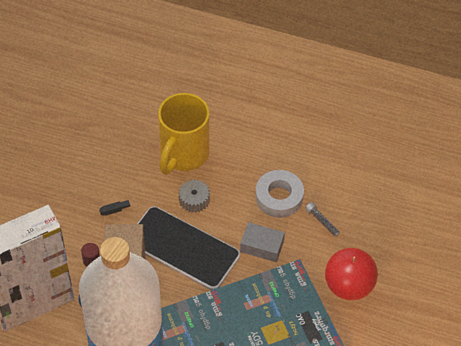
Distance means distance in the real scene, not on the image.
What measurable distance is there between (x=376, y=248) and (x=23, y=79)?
56.8 centimetres

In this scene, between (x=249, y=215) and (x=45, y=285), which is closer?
(x=45, y=285)

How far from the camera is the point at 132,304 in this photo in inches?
55.13

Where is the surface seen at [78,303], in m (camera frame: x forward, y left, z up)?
(1.682, 0.196, -0.169)

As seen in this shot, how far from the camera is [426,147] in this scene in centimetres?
182.7

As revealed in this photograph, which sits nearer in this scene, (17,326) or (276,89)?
(17,326)

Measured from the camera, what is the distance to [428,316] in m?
1.677

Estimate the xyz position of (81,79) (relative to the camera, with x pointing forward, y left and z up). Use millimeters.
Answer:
(1889, 215, 135)

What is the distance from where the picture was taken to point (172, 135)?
173.8 cm

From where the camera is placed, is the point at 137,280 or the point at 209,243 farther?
the point at 209,243

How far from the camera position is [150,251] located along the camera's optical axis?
171.7 centimetres

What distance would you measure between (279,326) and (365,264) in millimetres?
134

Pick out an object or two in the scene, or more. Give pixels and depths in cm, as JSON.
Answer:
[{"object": "block", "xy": [262, 242], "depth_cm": 171.0}, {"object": "bolt", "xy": [321, 218], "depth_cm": 174.6}]

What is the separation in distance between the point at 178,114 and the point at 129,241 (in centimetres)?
24.9

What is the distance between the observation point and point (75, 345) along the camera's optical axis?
164.8 cm

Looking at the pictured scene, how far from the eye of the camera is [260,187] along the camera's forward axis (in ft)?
5.787

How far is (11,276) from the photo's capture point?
156.5cm

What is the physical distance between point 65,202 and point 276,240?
0.293 meters
